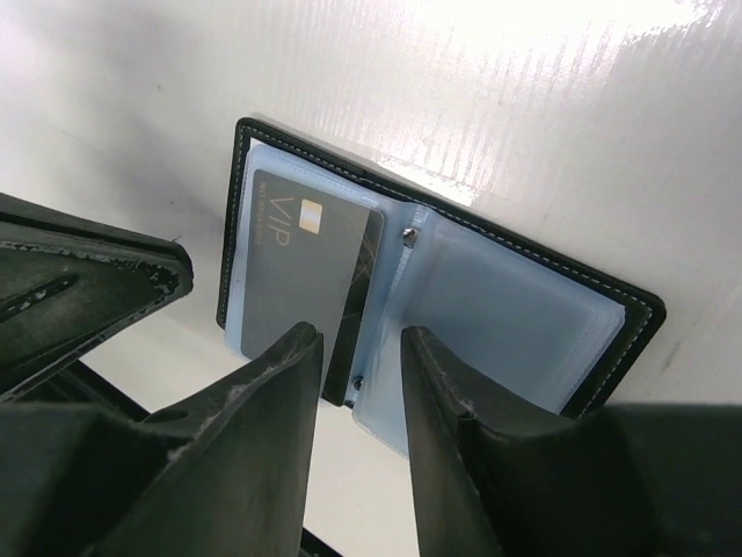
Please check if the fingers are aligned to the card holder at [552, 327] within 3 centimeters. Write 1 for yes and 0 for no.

0

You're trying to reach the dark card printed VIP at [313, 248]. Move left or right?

left

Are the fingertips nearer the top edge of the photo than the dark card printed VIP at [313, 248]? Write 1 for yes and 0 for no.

0

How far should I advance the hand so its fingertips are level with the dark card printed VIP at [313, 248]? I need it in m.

0.04 meters

